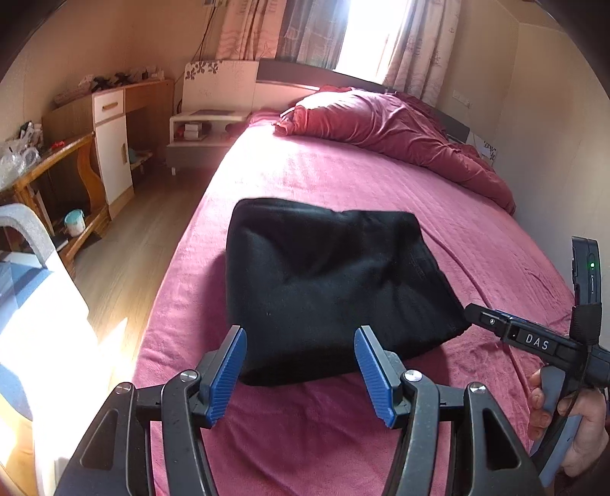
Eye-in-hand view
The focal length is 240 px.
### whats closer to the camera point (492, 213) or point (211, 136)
point (492, 213)

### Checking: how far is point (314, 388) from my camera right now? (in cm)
21.0 cm

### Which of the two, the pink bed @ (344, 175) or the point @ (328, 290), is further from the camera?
the pink bed

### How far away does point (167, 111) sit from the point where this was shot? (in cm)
136.4 cm

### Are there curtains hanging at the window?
Yes, there are.

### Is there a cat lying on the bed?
No, there is no cat visible on the bed.

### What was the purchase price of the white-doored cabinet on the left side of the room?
The purchase price of the cabinet cannot be determined from the photo.

